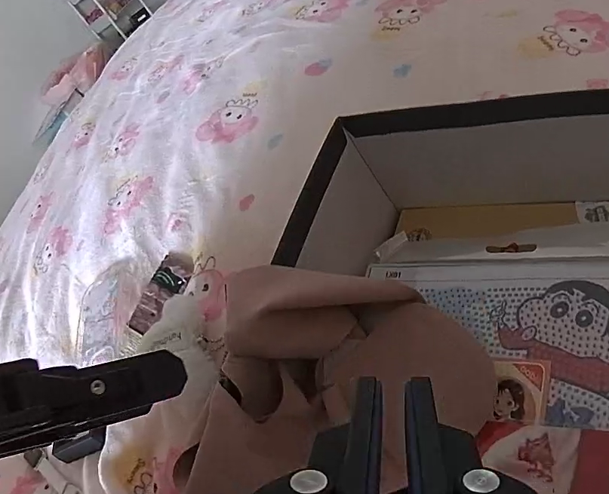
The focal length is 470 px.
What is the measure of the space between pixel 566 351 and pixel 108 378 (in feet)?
0.616

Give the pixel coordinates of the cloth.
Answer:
[321, 342]

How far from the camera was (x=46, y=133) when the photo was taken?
188.4 cm

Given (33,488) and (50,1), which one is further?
(50,1)

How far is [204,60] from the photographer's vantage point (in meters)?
0.679

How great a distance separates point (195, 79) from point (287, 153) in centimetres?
31.4

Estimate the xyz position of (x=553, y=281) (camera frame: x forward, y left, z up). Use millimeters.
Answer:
(199, -118, -16)

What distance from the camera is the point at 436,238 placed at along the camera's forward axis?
10.26 inches

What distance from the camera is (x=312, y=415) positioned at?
7.57 inches

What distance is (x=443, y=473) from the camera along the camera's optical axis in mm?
77

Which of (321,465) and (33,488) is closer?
(321,465)

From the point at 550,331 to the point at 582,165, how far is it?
9.0 centimetres

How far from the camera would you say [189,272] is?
40.6cm

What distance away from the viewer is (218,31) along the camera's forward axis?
0.739 m

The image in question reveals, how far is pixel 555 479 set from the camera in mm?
151

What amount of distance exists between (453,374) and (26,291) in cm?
57.7

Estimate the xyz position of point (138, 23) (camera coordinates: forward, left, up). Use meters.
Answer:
(2.241, 0.956, 1.215)

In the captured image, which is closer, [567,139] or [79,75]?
[567,139]
